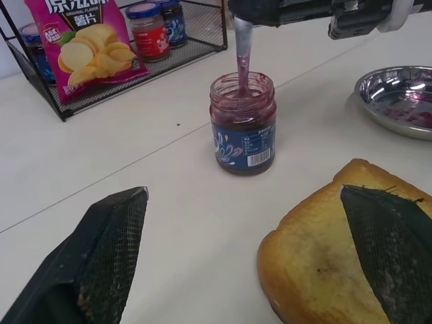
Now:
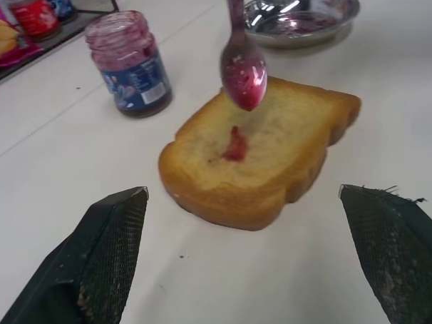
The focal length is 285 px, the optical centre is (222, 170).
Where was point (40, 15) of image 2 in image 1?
[157, 41]
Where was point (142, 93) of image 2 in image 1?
[249, 156]
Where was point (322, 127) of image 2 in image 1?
out of view
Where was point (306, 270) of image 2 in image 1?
out of view
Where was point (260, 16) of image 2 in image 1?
[382, 89]
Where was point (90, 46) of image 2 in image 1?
[214, 104]
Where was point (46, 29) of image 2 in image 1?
[158, 53]
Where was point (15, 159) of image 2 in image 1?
[108, 187]
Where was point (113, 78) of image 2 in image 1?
[226, 136]
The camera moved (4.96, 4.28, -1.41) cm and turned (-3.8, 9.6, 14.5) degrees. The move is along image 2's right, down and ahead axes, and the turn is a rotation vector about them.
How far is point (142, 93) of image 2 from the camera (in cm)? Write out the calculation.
Match in image 1: (249, 156)
Lens distortion: small
With the camera's turn undone = (249, 156) rotated by (3.8, -9.6, -14.5) degrees = (195, 137)
Parallax in x = 195 - 142 = 53 px
Pixels from centre = 195 - 222 = -27 px
Depth = (focal length * move right - pixels from centre * move ahead) / parallax = (285 * 4.96 - (-27) * (-1.41)) / 53 = (1413.6 - 38.07) / 53 = 1375.53 / 53 = 26.0 cm
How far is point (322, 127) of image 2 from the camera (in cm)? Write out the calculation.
Match in image 1: out of view, so can't triangulate
Depth ≈ 20.0 cm
